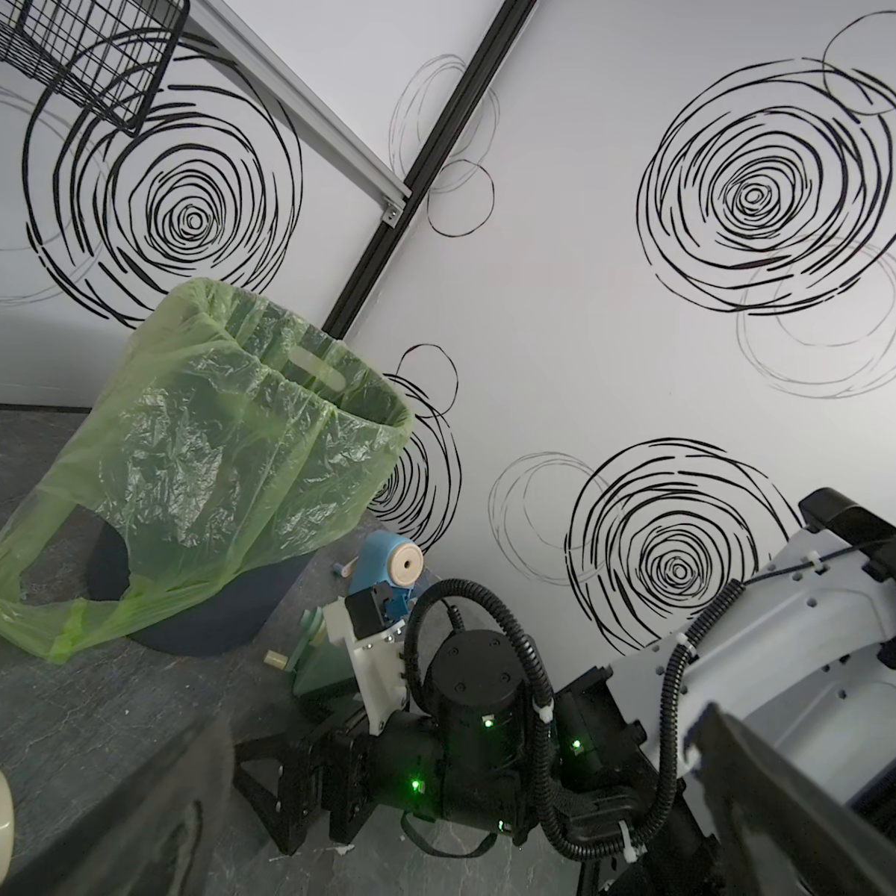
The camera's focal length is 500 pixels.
left or right from the fingertips to the green bag located at (x=233, y=452): left
the green bag located at (x=233, y=452) approach depth from the jaw tips (cm): 22.0
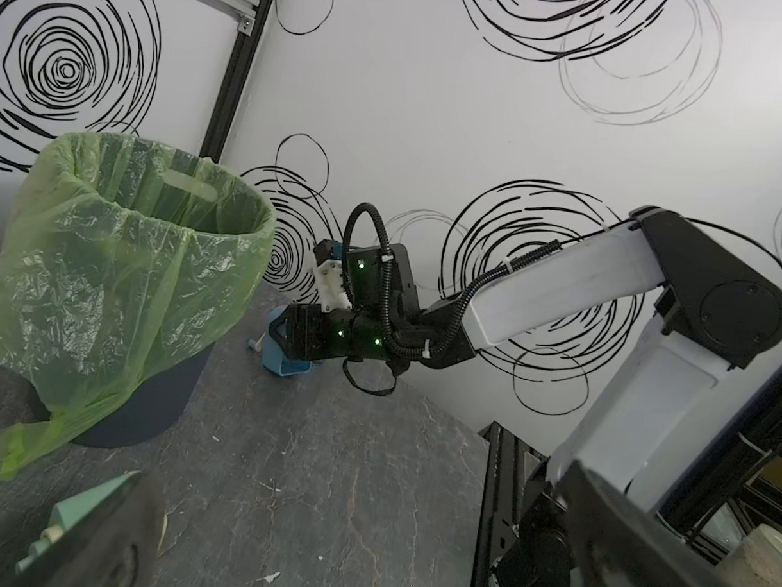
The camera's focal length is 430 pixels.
left or right from the fingertips to the green bag located at (x=139, y=234): left
the green bag located at (x=139, y=234) approach depth from the jaw tips (cm): 22.7
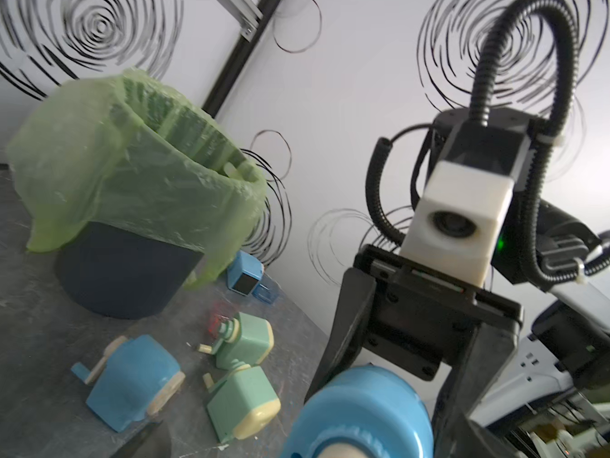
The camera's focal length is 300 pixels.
left or right from the fingertips to the green-bagged bin located at (x=119, y=157): left
the light blue pencil sharpener located at (x=138, y=375) approach depth from the jaw tips (cm): 16.2
